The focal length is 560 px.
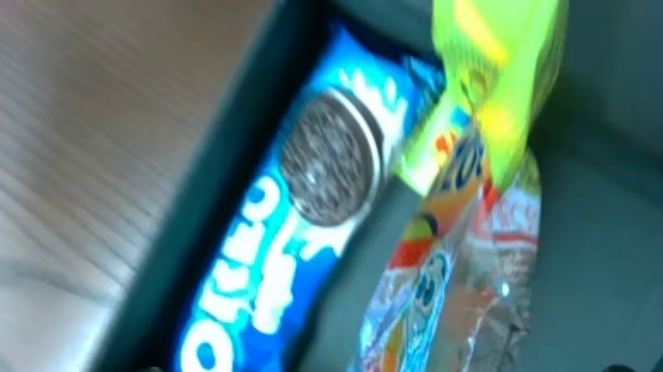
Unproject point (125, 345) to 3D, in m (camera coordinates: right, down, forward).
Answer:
(-0.067, 0.053, 0.186)

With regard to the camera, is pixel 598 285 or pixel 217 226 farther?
pixel 598 285

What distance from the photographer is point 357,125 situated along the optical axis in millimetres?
187

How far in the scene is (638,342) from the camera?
0.227m

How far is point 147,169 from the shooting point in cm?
24.6

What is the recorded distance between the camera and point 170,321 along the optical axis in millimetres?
209

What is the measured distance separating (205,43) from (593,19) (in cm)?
15.2

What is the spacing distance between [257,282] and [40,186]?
11.8 centimetres

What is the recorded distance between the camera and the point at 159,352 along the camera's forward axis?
214 mm

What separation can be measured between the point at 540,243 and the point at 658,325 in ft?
0.207

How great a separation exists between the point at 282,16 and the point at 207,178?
54 mm

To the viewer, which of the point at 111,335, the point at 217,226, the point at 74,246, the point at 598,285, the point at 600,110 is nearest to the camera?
the point at 600,110

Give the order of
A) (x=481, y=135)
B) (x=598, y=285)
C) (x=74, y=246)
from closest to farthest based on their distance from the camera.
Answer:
1. (x=481, y=135)
2. (x=598, y=285)
3. (x=74, y=246)

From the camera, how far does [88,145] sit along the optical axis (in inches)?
9.78

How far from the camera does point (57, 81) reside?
0.247 m

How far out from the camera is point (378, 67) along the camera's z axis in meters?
0.184

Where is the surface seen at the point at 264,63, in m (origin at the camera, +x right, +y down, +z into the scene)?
(-0.019, -0.035, 0.165)

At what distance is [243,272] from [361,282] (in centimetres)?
5.9

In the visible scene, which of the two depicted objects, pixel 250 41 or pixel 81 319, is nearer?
pixel 250 41

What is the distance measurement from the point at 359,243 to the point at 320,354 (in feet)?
0.175

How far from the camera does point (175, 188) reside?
0.808ft

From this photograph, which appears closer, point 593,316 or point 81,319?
point 593,316

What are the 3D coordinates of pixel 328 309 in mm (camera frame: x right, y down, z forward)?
(-1, 54, 242)
